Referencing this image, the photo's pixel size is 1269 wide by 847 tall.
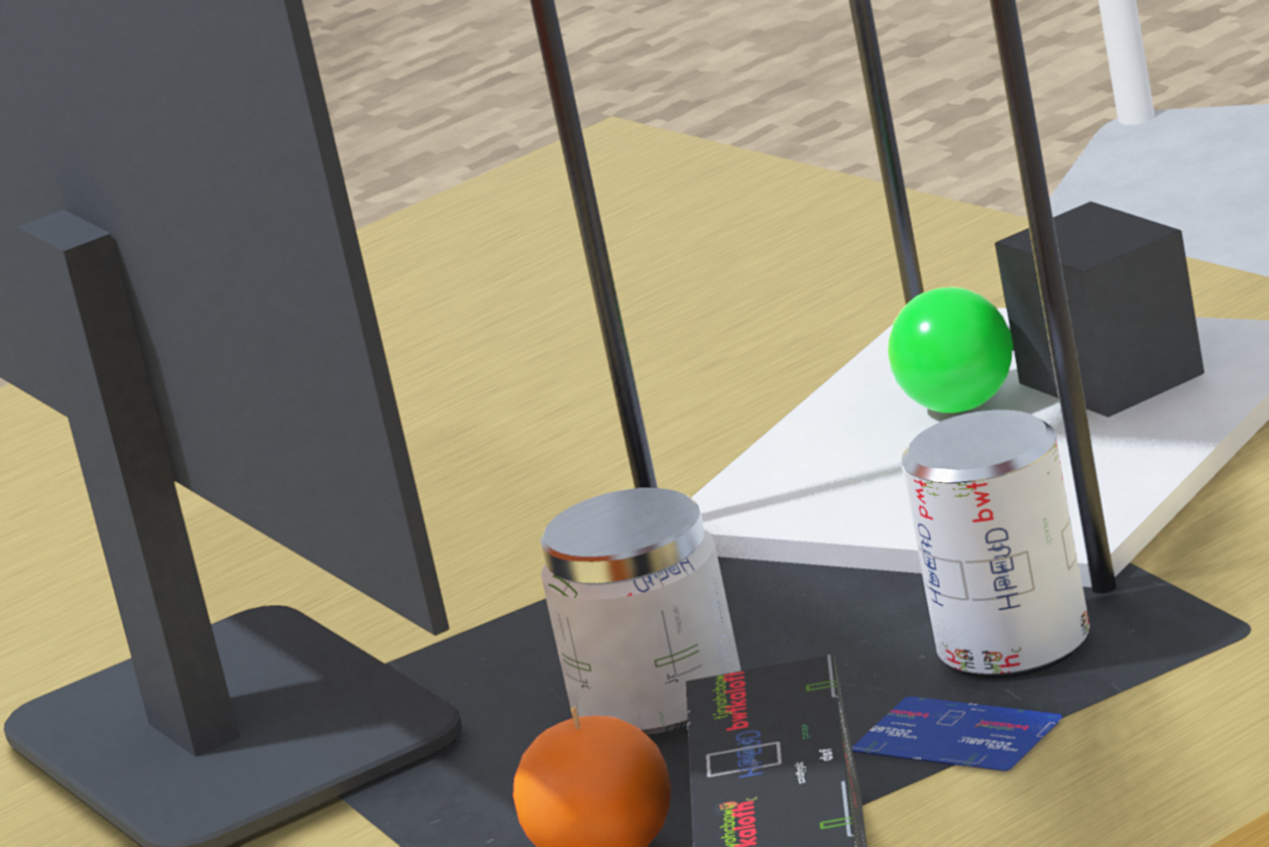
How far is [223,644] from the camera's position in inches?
92.99

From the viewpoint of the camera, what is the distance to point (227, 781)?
221.4 centimetres

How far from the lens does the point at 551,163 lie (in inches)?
117.32

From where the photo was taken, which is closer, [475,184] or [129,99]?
[129,99]

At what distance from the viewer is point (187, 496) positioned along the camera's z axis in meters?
2.582

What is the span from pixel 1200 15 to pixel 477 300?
2.495 m

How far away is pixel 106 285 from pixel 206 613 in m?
0.177

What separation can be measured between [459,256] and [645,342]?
233mm

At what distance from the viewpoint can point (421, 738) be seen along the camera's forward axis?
221.6cm

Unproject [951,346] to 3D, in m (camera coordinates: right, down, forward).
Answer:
(0.166, -0.040, 2.403)

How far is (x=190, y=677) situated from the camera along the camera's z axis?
223.3cm

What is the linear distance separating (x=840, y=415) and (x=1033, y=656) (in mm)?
335

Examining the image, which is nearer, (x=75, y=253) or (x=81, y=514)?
(x=75, y=253)

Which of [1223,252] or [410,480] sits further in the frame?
[1223,252]

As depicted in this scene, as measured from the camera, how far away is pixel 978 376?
7.904ft

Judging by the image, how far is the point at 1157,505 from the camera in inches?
90.06

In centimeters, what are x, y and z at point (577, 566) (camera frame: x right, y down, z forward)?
(-2.7, 6.8, 216.3)
